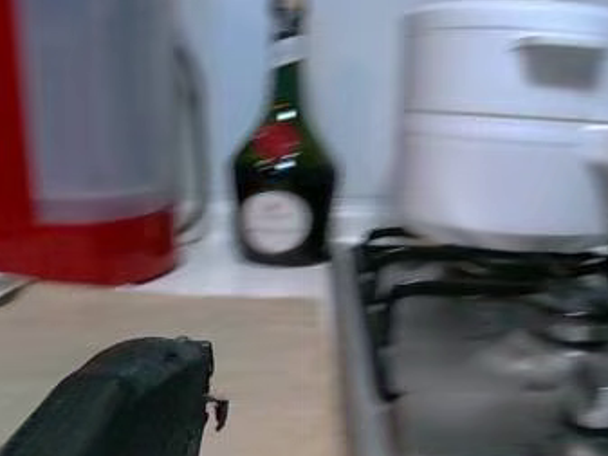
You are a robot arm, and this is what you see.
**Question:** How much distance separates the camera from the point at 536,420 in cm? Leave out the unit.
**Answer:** 29.4

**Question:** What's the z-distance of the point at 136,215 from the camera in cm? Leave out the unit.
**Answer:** 57.8

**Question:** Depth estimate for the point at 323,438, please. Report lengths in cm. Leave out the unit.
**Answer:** 31.4

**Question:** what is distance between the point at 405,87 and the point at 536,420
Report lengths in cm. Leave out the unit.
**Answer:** 34.1

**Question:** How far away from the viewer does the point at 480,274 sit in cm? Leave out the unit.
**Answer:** 53.4

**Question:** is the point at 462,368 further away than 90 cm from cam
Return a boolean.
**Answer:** False

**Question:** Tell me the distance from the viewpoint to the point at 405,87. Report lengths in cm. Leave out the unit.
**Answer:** 57.6

